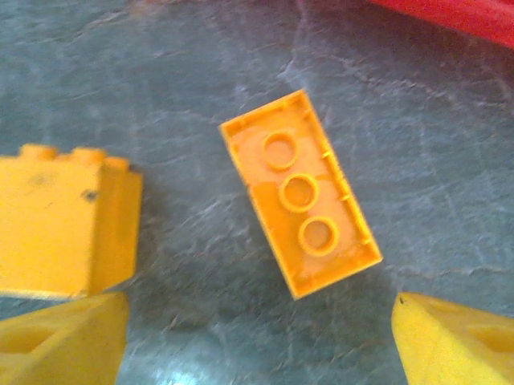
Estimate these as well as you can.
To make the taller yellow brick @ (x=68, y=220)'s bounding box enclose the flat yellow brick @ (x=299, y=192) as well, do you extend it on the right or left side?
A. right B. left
A
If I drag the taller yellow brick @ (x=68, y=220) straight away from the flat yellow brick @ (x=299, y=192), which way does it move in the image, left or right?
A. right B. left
B
